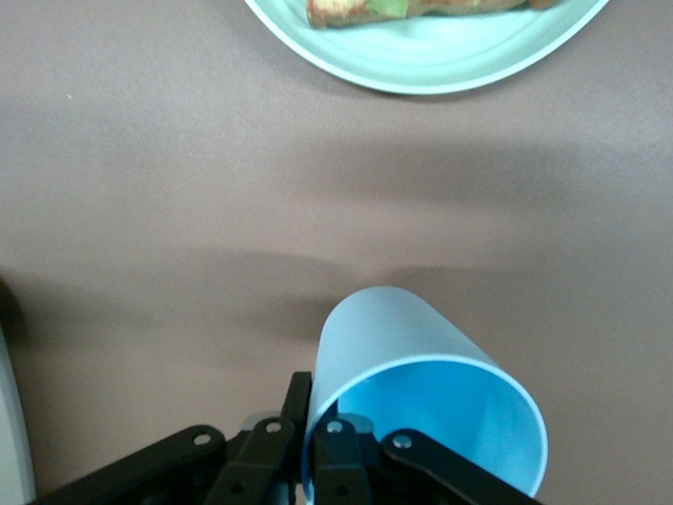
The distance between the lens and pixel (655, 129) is 0.212 meters.
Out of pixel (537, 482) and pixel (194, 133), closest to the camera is pixel (537, 482).
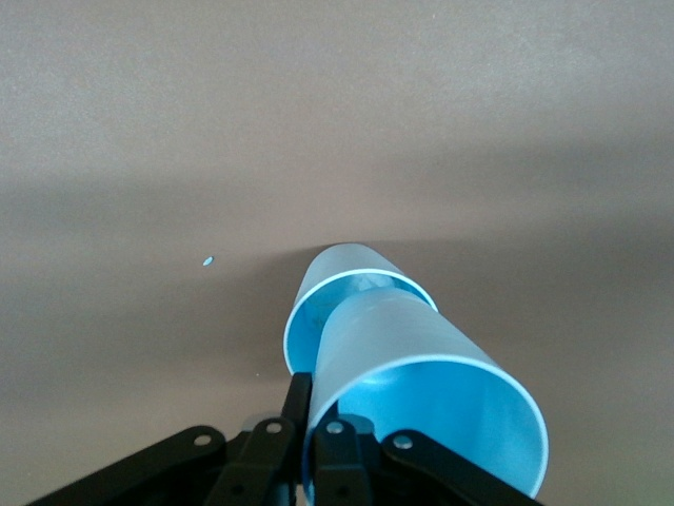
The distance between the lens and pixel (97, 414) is 0.288 meters.
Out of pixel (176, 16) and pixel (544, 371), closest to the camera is pixel (176, 16).
